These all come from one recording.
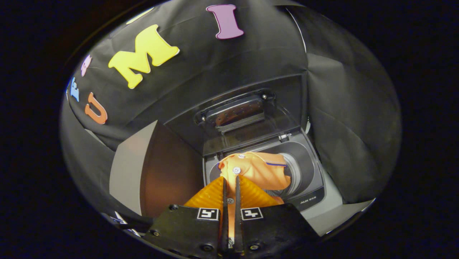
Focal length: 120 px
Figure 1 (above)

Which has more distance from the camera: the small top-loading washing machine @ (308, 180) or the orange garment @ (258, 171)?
small top-loading washing machine
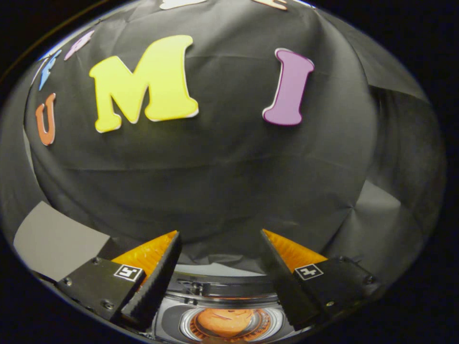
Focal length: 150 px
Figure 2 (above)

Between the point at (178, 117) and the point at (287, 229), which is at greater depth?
point at (287, 229)
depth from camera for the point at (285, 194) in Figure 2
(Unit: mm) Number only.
577
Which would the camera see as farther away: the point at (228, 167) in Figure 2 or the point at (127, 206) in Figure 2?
point at (127, 206) in Figure 2
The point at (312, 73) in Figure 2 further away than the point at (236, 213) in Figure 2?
no
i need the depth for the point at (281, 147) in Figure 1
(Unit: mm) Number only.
338
